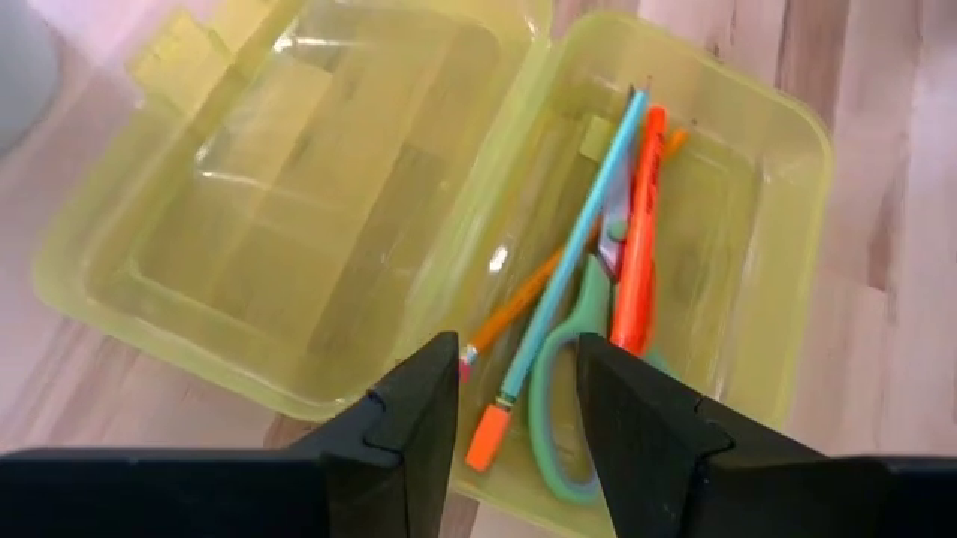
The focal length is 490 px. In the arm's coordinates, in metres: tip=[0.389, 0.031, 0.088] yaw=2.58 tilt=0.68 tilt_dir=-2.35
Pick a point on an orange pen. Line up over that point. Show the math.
Orange pen: at (636, 289)
Where the gripper would land: (466, 390)
Error right in the picture ≈ 0.068 m
Error up in the picture ≈ 0.040 m
Picture right, in the arm's axes = (cos(yaw), sin(yaw)) = (cos(2.58), sin(2.58)) = (-0.846, 0.533)
Picture up, in the arm's axes = (-sin(yaw), cos(yaw)) = (-0.533, -0.846)
Move = error right × picture right + error up × picture up = 0.068 × (-0.846, 0.533) + 0.040 × (-0.533, -0.846) = (-0.079, 0.002) m
Goal = tip + move = (0.389, 0.031) + (-0.079, 0.002) = (0.310, 0.033) m
Distance to move = √((-0.079)² + 0.002²) = 0.079 m
Lined up before moving (within 0.02 m)? 0.079 ≥ 0.02, so no
